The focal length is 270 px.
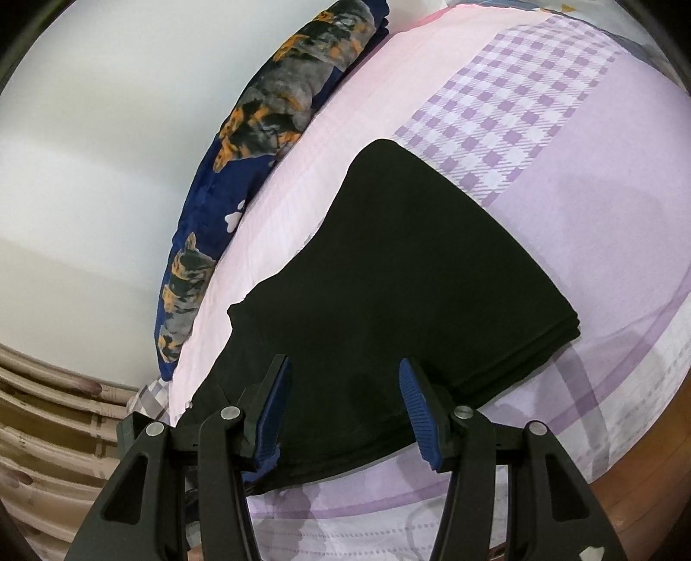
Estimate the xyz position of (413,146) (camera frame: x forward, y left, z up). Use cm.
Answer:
(19.5, -5.9, 12.4)

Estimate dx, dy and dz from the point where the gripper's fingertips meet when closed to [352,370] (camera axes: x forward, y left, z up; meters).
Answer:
(0.034, -0.004, -0.012)

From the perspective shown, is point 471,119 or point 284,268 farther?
point 284,268

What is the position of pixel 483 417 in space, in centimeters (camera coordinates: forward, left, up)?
(7.0, -4.4, -4.0)

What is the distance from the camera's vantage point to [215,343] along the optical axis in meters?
0.425

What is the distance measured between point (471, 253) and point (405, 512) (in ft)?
0.494

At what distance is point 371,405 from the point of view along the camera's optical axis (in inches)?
5.67

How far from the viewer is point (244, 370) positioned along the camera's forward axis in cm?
27.0

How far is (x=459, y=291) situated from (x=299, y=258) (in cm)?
16.2

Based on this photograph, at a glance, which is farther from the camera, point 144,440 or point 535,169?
point 535,169

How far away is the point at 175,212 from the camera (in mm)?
543

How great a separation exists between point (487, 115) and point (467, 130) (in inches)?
0.90

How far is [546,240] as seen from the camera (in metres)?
0.105

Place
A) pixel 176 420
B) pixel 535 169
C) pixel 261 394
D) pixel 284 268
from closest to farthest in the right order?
pixel 261 394
pixel 535 169
pixel 284 268
pixel 176 420

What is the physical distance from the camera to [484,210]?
0.125 m

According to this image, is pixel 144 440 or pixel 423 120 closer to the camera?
pixel 144 440

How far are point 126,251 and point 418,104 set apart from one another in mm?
757

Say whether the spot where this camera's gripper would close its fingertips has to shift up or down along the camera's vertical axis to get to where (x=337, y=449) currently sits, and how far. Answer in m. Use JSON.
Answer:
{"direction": "down", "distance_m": 0.061}

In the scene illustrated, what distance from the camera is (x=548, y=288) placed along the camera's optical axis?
0.303ft

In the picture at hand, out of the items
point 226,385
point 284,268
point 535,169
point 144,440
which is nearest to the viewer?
point 144,440

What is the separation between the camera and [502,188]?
0.130m

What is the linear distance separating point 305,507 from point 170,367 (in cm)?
69.6

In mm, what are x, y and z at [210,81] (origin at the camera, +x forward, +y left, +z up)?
(363, 272, 432)

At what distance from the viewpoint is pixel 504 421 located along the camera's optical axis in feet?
0.310

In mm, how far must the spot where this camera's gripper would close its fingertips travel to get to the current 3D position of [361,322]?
45

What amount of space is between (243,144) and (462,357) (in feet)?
1.478

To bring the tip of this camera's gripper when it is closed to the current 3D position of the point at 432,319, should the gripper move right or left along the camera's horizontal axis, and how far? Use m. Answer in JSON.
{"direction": "right", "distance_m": 0.046}
